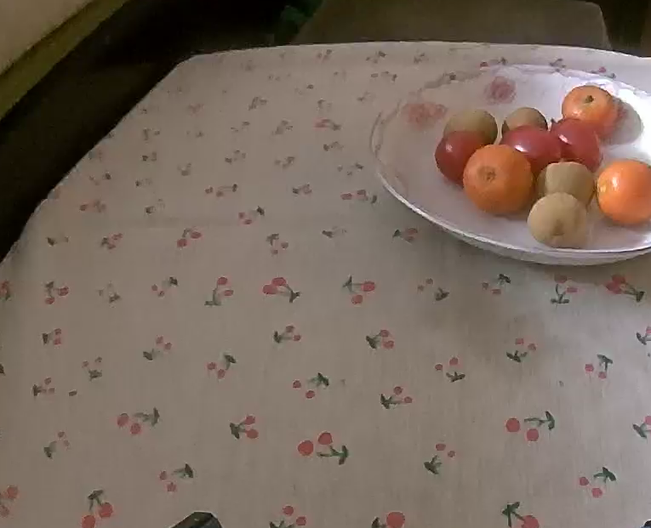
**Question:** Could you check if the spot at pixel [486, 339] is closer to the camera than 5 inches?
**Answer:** No.

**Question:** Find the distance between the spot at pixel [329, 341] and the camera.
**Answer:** 10.8 inches.

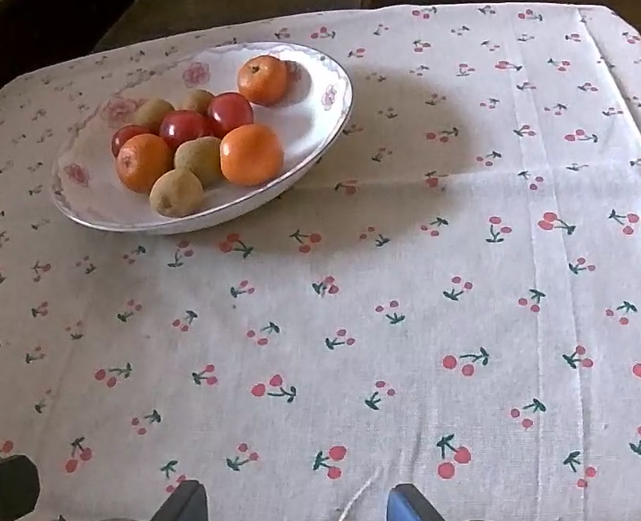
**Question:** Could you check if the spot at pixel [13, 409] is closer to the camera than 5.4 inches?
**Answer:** No.

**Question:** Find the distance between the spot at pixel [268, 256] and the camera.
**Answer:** 11.7 inches.

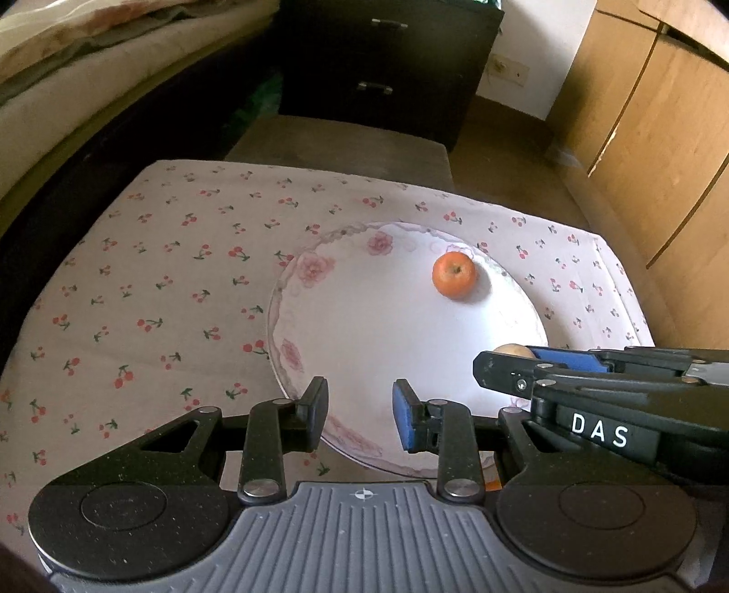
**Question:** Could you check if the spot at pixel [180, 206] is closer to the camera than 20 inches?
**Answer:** Yes.

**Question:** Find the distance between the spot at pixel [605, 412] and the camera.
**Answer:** 2.8 inches.

